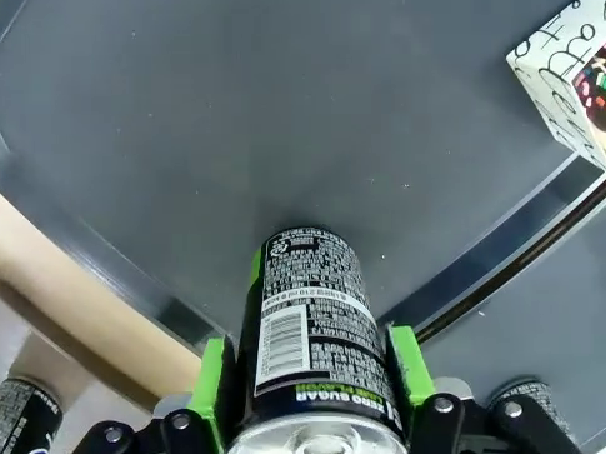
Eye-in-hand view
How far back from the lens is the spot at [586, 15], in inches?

~5.9 in

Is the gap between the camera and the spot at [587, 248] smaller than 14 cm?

Nope

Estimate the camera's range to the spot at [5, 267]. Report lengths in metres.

~0.225 m

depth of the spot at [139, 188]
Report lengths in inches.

~8.0 in

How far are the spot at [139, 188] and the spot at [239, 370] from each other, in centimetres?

~10.9 cm

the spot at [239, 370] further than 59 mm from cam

Yep

